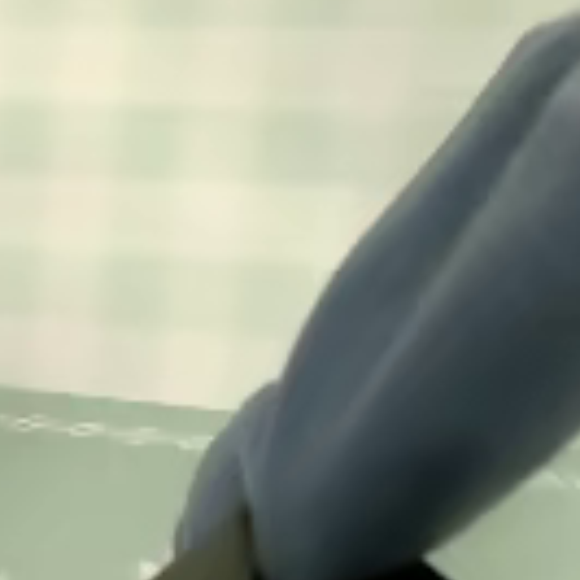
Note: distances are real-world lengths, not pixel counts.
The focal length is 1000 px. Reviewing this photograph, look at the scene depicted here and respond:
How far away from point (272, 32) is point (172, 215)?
0.111m

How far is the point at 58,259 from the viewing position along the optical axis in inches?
22.42

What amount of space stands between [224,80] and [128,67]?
0.186 feet

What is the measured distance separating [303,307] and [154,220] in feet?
0.318

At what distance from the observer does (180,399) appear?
551 mm

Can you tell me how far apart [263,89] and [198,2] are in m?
0.059

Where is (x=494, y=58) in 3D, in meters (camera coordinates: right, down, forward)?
(0.099, -0.112, 0.488)

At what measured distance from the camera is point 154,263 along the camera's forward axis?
55.2 cm

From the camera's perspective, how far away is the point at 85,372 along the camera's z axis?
1.865 feet

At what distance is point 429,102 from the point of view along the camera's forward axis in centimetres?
50.0

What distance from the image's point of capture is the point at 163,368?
553mm

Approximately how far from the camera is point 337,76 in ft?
1.684

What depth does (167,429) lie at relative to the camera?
55.2cm

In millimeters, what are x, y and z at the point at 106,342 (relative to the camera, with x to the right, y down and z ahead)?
(-103, 30, 563)

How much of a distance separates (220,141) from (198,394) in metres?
0.138

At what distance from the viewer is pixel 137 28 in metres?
0.545

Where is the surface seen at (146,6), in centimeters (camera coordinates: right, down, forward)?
(-7.7, -15.2, 54.3)

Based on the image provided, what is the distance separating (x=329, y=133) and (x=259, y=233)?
0.064 meters
